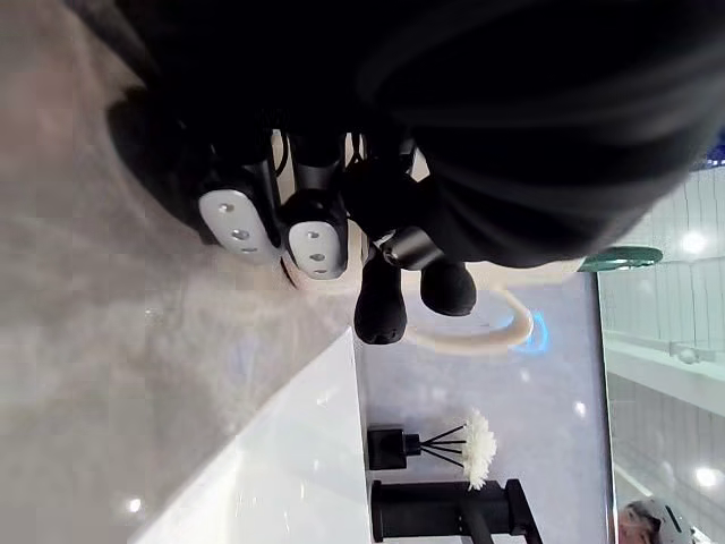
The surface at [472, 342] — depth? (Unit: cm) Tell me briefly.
The distance from the camera to the surface at [472, 342] is 20.4 centimetres.
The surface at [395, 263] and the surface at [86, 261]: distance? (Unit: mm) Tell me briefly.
The Euclidean distance from the surface at [395, 263] to the surface at [86, 261] measures 70 millimetres.
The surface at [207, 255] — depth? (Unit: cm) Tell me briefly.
The camera sees the surface at [207, 255] at a depth of 11.2 centimetres.
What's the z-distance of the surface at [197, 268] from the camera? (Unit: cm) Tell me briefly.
The range from the camera to the surface at [197, 268] is 10.7 centimetres.
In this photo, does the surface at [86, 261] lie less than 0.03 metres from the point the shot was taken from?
no
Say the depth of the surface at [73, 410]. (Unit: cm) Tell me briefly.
In camera coordinates, the surface at [73, 410] has a depth of 6.6 centimetres.
